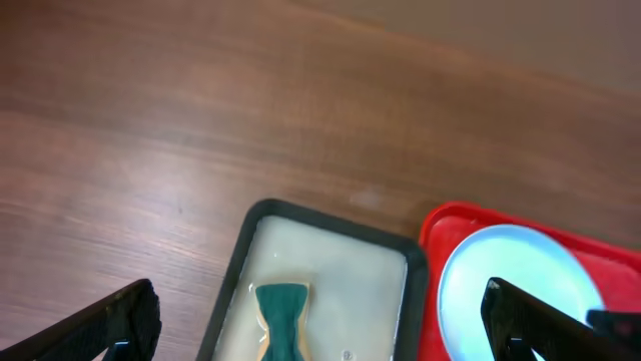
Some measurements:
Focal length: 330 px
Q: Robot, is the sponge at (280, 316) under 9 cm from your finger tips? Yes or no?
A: No.
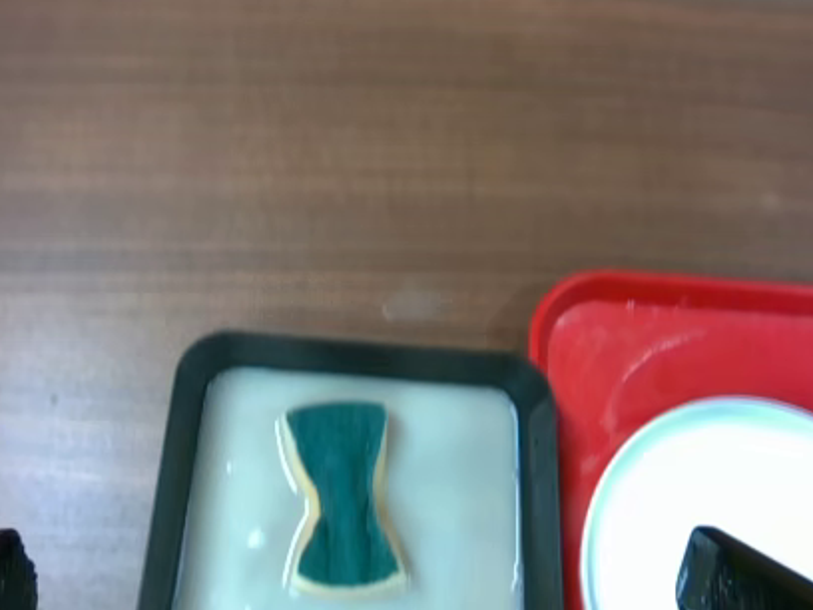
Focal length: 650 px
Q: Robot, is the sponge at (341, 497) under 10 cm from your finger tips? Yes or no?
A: No.
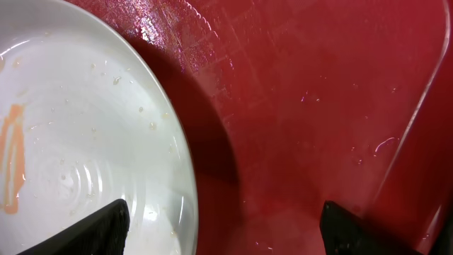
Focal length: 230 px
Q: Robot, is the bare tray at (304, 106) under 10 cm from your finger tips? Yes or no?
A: Yes.
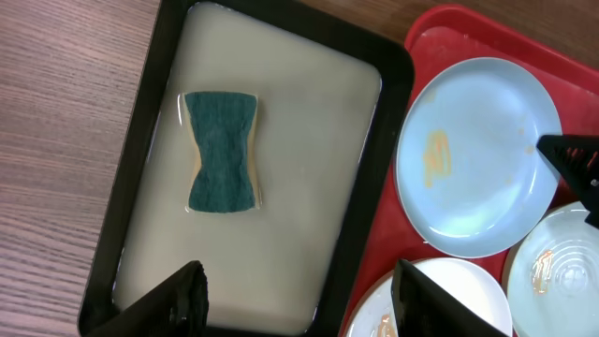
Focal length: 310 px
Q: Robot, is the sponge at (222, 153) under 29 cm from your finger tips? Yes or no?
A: Yes.
